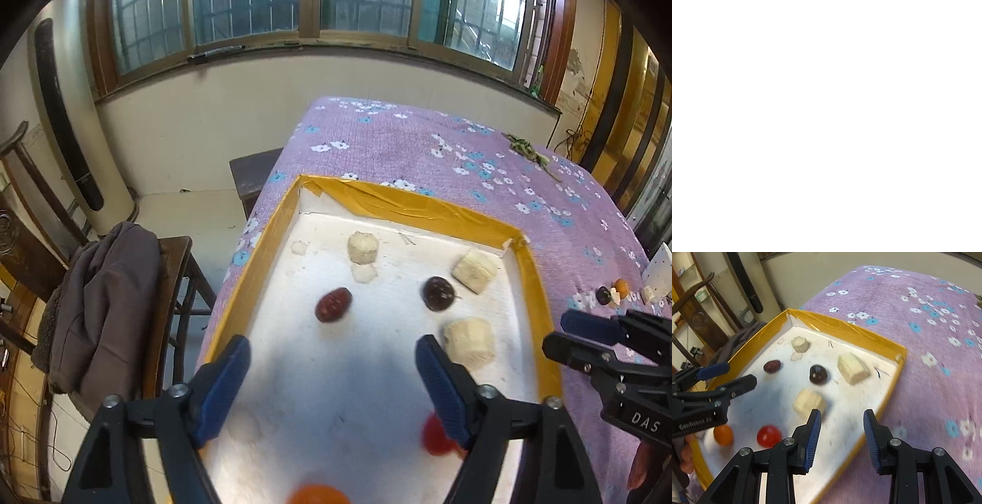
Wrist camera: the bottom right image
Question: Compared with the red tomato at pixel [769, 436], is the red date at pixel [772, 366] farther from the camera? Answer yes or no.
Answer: Yes.

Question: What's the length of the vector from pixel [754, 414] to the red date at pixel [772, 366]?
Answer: About 7.9 cm.

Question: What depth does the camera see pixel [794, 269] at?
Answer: About 128.0 cm.

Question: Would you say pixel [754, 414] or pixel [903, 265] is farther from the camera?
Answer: Pixel [903, 265].

